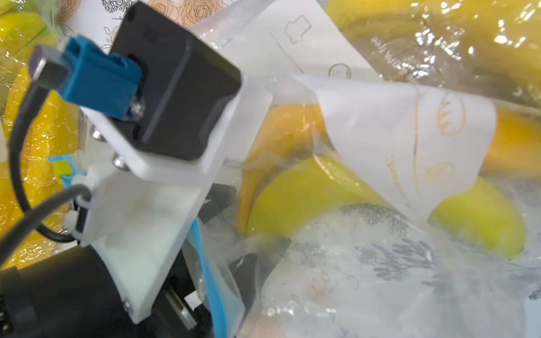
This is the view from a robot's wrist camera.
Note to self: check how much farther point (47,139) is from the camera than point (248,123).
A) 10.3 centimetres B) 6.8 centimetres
A) 10.3 centimetres
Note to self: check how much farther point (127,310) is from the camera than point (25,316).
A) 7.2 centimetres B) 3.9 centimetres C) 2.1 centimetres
C) 2.1 centimetres
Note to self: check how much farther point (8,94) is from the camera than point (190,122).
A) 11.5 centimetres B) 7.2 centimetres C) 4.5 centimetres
A) 11.5 centimetres
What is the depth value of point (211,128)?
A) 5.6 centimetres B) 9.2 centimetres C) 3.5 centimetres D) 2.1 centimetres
B) 9.2 centimetres
